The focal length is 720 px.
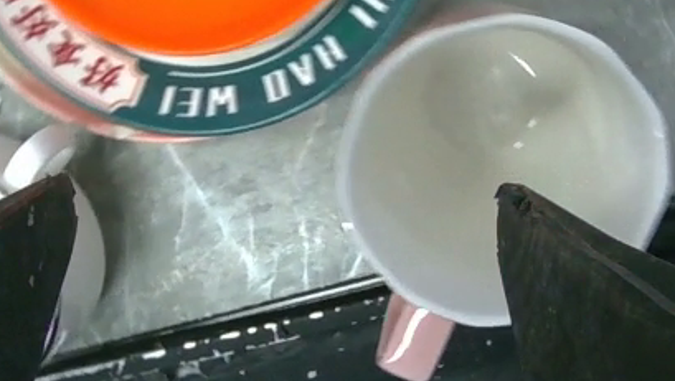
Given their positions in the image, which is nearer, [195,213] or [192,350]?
[195,213]

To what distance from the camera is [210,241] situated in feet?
1.078

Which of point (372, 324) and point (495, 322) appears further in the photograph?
point (372, 324)

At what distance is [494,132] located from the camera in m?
0.294

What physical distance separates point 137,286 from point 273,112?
12.3 cm

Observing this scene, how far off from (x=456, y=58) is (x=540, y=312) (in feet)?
0.583

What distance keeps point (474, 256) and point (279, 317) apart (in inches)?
5.70

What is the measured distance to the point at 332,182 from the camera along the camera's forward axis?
1.020 feet

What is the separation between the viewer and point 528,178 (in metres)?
0.298

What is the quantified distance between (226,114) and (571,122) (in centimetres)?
13.7

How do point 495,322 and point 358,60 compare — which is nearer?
point 495,322

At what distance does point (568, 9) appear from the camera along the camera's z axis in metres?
0.275

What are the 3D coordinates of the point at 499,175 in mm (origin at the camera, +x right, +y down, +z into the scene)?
(66, -7, 299)

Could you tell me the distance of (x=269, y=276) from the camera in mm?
329

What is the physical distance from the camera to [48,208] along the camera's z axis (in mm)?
134

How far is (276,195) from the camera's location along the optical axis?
31.7cm

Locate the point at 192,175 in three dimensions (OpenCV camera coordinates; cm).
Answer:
(-6.5, -0.7, 32.0)

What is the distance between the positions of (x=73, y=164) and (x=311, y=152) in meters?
0.112

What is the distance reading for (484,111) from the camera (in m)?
0.291

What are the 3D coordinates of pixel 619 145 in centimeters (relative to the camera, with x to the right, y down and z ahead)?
(8.1, -1.3, 20.9)

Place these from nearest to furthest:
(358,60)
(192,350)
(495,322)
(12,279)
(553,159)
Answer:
(12,279)
(495,322)
(358,60)
(553,159)
(192,350)

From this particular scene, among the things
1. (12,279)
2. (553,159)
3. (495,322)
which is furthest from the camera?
(553,159)
